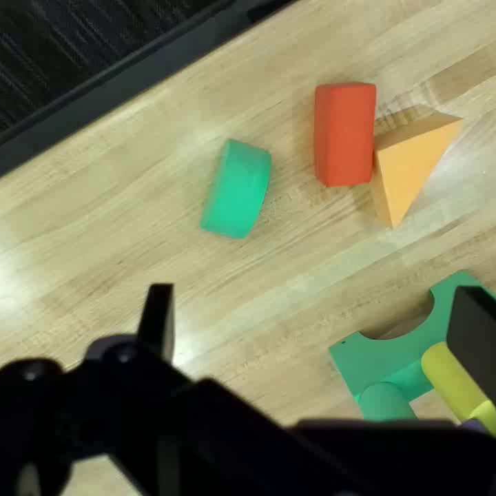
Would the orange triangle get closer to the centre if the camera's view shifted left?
no
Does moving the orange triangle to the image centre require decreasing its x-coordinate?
yes
